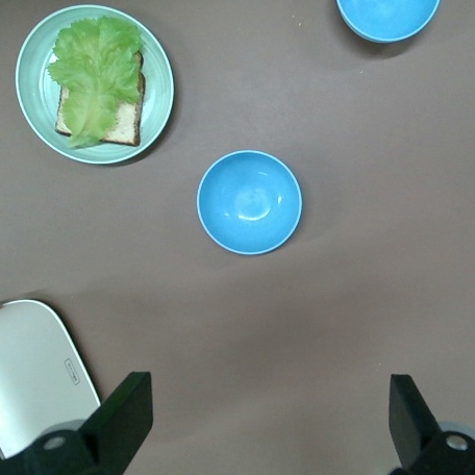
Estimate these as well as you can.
| side shift to align with the blue bowl at (249, 195) | left 2 in |
| jaw tips to the blue bowl at (249, 195) forward along the tool axis | 16 in |
